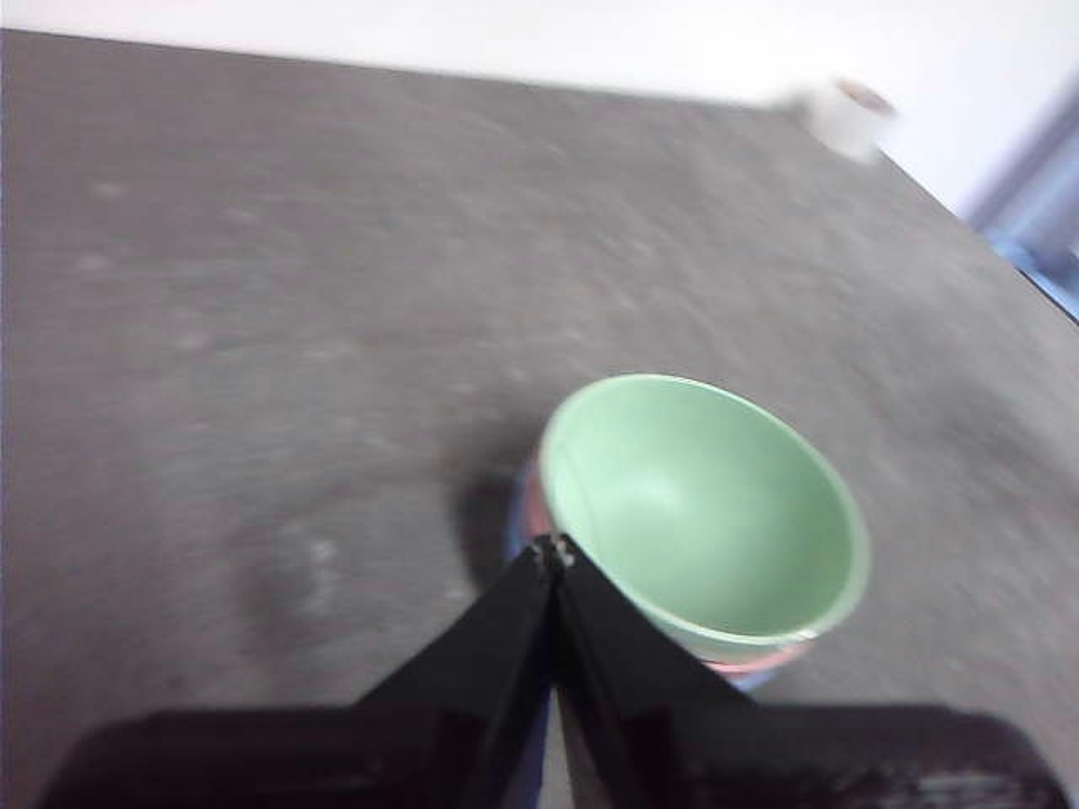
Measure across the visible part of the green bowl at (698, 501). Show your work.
Physical span ≈ 14.9 cm
Opposite edges: (583, 389), (828, 626)
Span in pixels = √((828 - 583)² + (626 - 389)²) = 341 px
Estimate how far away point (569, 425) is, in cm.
36.7
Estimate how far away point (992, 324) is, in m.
0.823
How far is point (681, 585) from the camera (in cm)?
41.1
